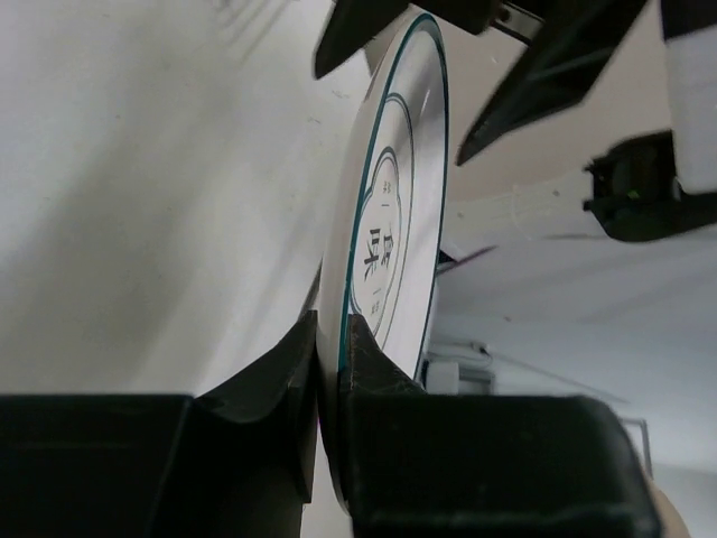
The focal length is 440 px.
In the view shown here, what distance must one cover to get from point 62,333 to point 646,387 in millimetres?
1803

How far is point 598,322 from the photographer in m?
1.291

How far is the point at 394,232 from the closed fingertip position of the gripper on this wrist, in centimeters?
5.6

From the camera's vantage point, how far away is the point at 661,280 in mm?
1083

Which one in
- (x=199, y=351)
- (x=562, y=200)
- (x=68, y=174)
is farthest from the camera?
(x=562, y=200)

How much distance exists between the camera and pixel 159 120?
0.321 meters

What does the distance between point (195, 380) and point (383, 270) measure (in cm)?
25.2

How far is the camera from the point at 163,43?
1.051ft

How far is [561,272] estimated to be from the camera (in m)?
1.134

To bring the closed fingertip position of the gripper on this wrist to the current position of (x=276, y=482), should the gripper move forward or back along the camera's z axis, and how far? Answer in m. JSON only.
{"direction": "back", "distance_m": 0.089}

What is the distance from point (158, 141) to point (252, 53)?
15.6cm

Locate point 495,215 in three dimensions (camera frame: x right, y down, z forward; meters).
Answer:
(0.175, -0.069, 0.529)

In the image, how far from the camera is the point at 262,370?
93 mm

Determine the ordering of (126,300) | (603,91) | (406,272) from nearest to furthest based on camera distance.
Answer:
(406,272) < (126,300) < (603,91)

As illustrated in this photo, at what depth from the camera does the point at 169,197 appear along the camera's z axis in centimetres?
33.3

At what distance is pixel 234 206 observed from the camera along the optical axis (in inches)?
15.89

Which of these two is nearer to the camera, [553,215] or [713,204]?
[713,204]

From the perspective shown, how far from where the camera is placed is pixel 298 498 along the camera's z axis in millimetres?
79

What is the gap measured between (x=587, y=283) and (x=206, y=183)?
108.4 cm

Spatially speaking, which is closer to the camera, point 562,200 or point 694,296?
point 562,200

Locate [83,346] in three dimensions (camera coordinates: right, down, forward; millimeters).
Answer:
(-168, 46, 274)

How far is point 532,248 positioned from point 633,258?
22.9cm

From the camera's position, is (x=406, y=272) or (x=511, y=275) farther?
(x=511, y=275)

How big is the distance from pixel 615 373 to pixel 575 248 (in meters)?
0.730

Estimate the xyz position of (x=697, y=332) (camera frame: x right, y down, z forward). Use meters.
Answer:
(0.980, 0.166, 1.228)

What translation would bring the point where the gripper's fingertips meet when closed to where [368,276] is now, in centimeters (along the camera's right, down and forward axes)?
(1.2, -1.6, 1.4)

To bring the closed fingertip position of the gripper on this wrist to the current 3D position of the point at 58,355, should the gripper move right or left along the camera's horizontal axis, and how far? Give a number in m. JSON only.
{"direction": "left", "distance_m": 0.169}
